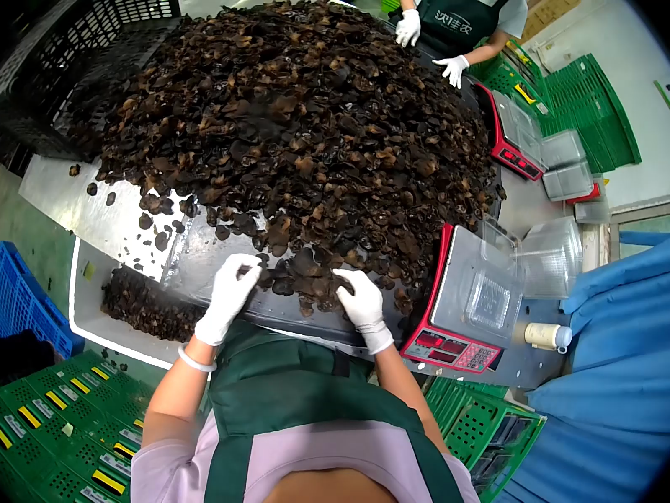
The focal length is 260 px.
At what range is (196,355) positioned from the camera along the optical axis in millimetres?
342

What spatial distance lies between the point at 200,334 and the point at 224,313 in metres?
0.053

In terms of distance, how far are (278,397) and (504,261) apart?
0.582m

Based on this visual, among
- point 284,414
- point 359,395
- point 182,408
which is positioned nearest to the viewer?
point 284,414

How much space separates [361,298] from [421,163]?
32.1 cm

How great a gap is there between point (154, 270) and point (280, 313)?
28.6 centimetres

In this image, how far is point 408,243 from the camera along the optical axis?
534 millimetres

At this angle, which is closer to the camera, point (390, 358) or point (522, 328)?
point (390, 358)

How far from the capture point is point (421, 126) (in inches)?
20.53

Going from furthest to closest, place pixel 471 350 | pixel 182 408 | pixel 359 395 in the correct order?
pixel 471 350
pixel 182 408
pixel 359 395

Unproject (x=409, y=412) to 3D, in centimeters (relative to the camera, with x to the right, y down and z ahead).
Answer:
(9.2, 19.2, 25.6)

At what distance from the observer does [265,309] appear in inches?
19.35

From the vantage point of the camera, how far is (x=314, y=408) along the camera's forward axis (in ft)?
0.698

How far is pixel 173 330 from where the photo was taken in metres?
0.806

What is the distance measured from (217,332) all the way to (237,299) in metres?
0.063

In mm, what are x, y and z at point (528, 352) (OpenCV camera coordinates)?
(720, 365, 701)

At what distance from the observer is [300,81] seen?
1.438ft

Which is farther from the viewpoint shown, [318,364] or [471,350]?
[471,350]

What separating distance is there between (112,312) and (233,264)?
2.793 ft

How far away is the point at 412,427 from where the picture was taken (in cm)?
23.0

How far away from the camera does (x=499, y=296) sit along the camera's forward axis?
1.733 ft

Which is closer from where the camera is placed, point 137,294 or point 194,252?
point 194,252

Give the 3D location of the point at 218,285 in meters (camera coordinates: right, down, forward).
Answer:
(-0.192, 0.056, 0.394)
